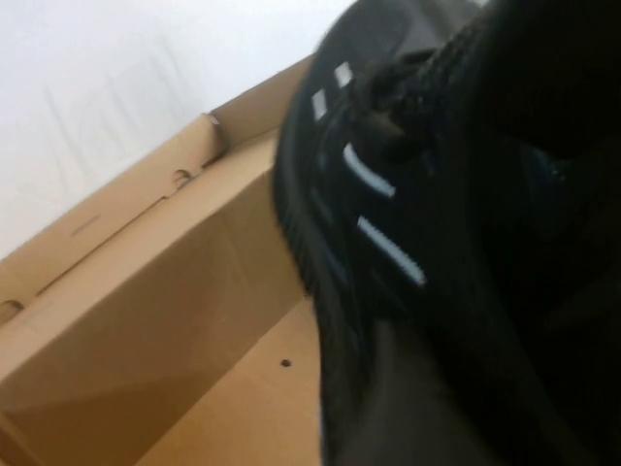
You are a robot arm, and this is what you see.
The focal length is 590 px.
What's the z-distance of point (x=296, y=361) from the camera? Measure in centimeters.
The camera is 39.8cm from point (x=296, y=361).
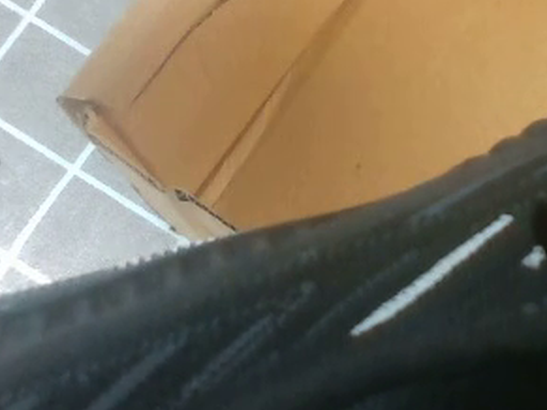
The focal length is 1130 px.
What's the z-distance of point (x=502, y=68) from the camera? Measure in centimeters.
The camera is 37.7cm from point (x=502, y=68).
